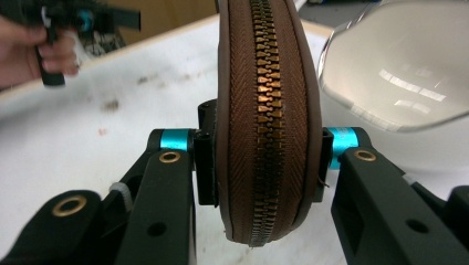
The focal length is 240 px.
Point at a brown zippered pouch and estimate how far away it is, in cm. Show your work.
Pixel: (269, 127)
Opposite edges: (217, 123), (320, 123)
Size in the image = 320 − 217 = 103 px
Physical size ≈ 3.1 cm
Depth = focal length × physical size / size in the image = 240 × 3.1 / 103 = 7.2 cm
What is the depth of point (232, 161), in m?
0.071
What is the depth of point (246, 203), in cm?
7.6
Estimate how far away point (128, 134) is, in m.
0.284
